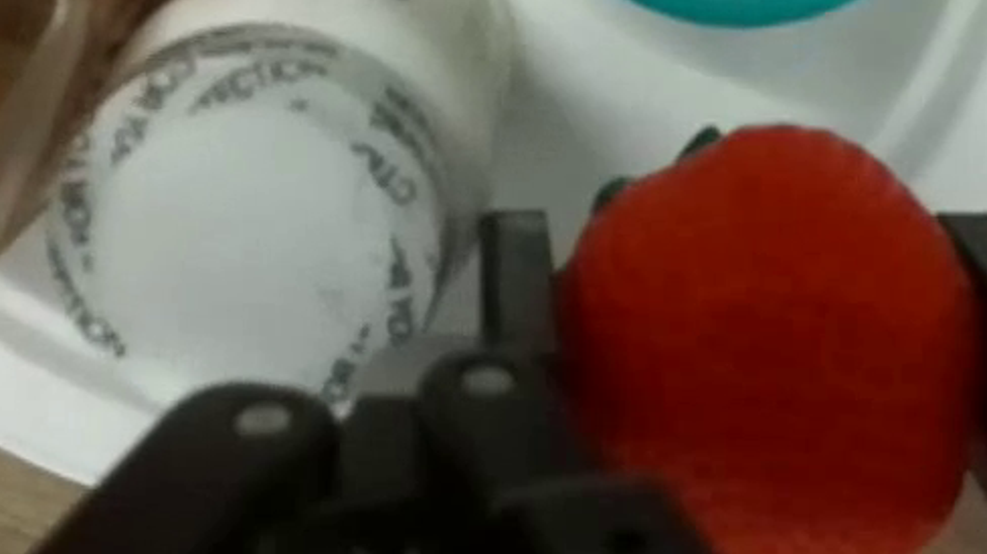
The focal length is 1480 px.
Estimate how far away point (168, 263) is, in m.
0.143
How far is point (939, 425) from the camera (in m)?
0.140
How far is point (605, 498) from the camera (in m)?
0.101
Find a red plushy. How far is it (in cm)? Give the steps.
Pixel: (783, 385)
Opposite edges: (617, 195), (954, 504)
Size in pixels = sqrt((954 - 617)^2 + (504 - 195)^2) = 457 px
Actual size ≈ 4.4 cm
Depth = focal length * actual size / size in pixels = 1480 * 4.4 / 457 = 14.2 cm
